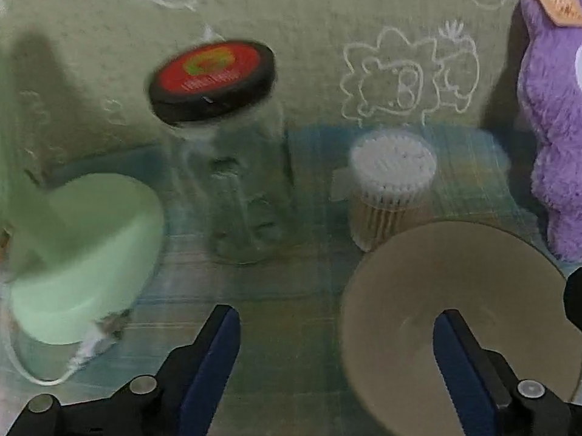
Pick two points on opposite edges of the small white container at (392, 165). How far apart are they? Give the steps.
Actual size: about 4.7 cm
Edge pixels: (353, 190), (430, 190)
Size in the image = 430 - 353 = 77 px
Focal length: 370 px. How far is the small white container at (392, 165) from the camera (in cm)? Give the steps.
Distance from the camera = focal length * actual size / size in the image = 370 * 4.7 / 77 = 22.6 cm
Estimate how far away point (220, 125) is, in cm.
17.4
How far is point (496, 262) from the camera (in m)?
0.19
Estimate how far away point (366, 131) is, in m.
0.35
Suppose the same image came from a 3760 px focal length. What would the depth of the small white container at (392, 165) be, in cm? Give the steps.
Distance from the camera = focal length * actual size / size in the image = 3760 * 4.7 / 77 = 229.5 cm
